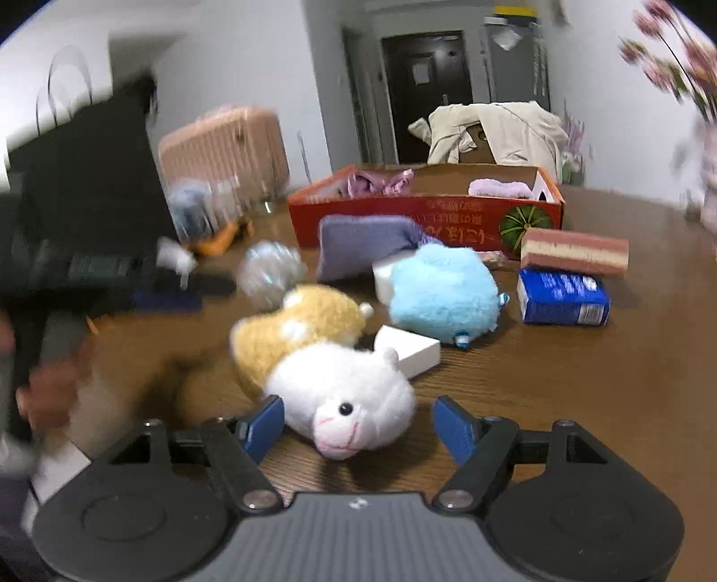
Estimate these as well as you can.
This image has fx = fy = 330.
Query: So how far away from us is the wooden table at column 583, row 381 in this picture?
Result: The depth is 188 mm.
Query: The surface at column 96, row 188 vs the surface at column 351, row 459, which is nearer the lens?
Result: The surface at column 351, row 459 is closer.
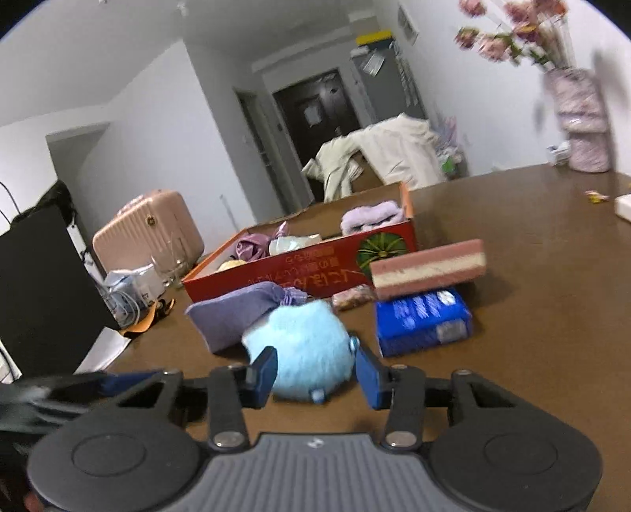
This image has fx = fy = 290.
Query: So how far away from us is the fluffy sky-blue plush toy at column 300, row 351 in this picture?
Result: The depth is 217 mm.
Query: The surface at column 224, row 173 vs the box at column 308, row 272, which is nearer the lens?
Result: The box at column 308, row 272 is closer.
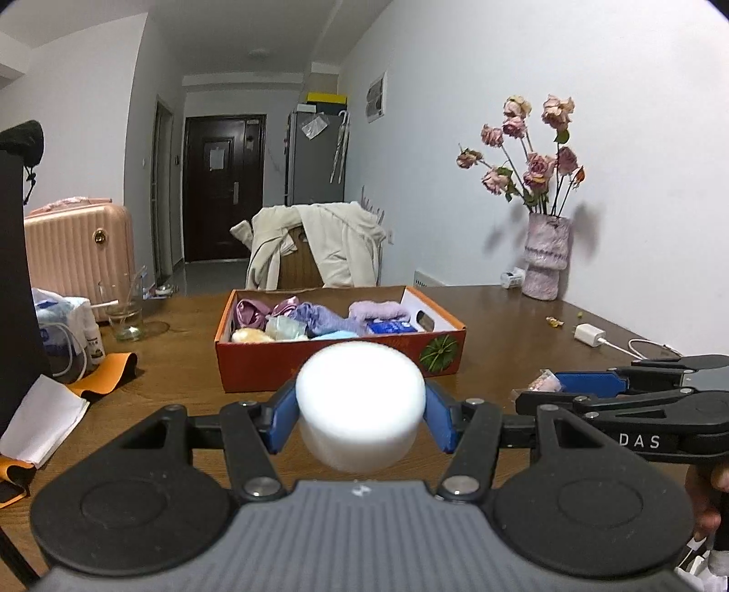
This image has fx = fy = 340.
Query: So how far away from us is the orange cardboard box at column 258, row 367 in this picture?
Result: The depth is 388 mm.
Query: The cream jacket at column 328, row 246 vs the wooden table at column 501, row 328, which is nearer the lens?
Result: The wooden table is closer.
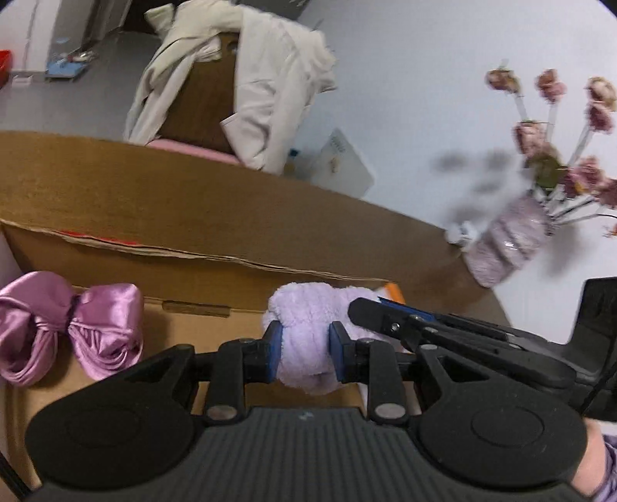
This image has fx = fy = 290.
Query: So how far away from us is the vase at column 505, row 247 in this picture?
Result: The depth is 520 mm.
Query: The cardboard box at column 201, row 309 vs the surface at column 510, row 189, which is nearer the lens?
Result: The cardboard box at column 201, row 309 is closer.
